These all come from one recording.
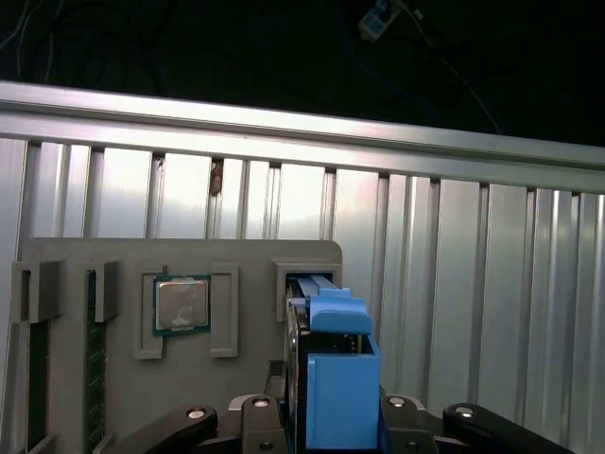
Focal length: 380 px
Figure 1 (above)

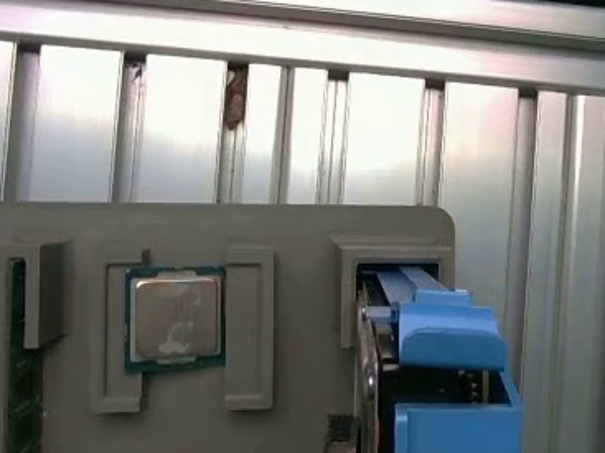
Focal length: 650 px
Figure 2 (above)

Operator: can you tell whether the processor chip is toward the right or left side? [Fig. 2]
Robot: left
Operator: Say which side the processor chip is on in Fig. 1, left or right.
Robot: left
